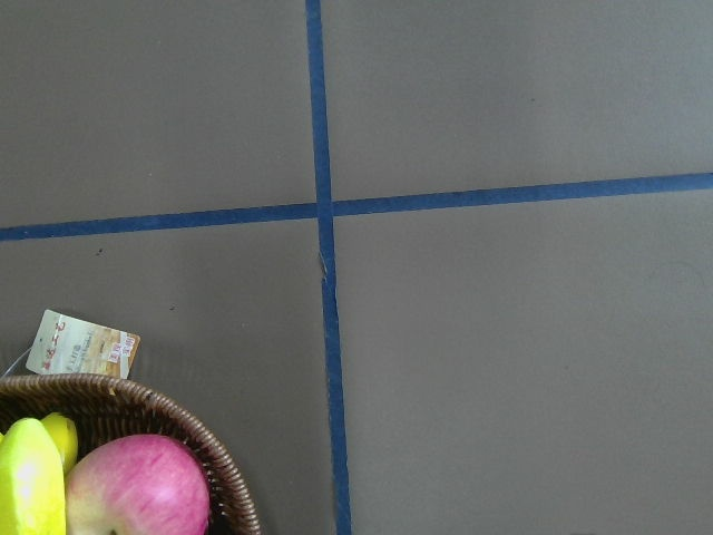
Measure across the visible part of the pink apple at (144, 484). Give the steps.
Actual size ~ 7.5 cm
Edge pixels: (66, 484), (207, 484)
Apparent size = 207 - 66 = 141 px
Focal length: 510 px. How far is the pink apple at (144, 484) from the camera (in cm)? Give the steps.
Distance from the camera = focal length * actual size / apparent size = 510 * 7.5 / 141 = 27.1 cm
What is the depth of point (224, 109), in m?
0.351
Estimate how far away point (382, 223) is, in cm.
34.1
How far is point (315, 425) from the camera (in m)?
0.345
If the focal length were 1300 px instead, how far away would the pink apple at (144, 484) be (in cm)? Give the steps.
Distance from the camera = focal length * actual size / apparent size = 1300 * 7.5 / 141 = 69.1 cm
